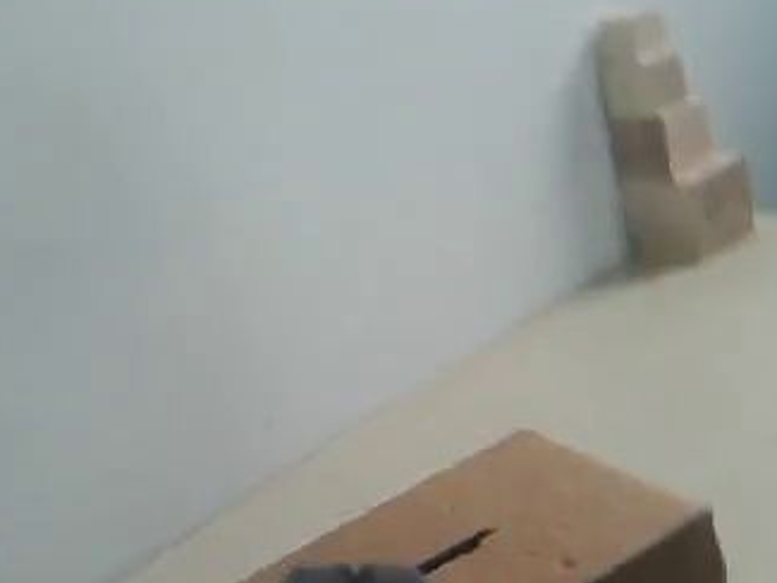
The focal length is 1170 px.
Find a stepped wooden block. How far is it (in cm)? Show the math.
Location: (684, 218)
Edge pixels: (628, 229), (752, 195)
Size in pixels = √((752 - 628)² + (229 - 195)²) = 129 px
Real size ≈ 11.7 cm
Depth = focal length × real size / size in pixels = 1170 × 11.7 / 129 = 106.1 cm
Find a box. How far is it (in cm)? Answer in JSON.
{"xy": [579, 577], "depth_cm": 47.0}
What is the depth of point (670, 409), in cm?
80.6
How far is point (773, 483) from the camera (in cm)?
68.7
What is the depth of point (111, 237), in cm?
75.0
